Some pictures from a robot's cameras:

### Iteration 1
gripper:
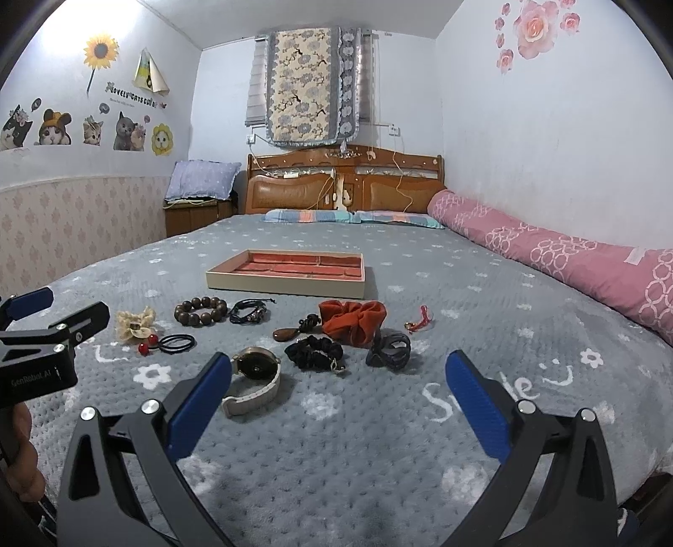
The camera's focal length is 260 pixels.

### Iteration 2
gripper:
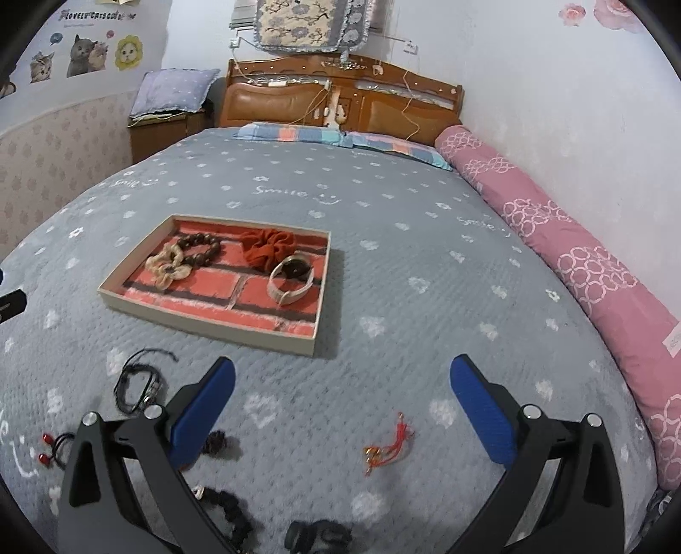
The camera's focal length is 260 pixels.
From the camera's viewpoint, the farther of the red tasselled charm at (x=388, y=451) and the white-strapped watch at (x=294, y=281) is the white-strapped watch.
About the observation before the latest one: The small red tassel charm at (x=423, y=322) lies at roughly 38.3cm from the camera.
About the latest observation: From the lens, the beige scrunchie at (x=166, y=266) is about 33.6cm away.
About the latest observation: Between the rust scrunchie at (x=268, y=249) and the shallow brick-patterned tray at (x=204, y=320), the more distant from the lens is the rust scrunchie.
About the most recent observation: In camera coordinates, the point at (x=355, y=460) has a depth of 20.6cm.
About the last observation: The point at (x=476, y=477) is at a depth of 18.6cm.
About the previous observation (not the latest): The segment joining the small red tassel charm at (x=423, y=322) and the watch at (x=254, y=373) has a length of 26.1cm.
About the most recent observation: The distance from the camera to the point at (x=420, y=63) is 139.3cm.
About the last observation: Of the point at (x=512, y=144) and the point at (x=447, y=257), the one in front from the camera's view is the point at (x=447, y=257).
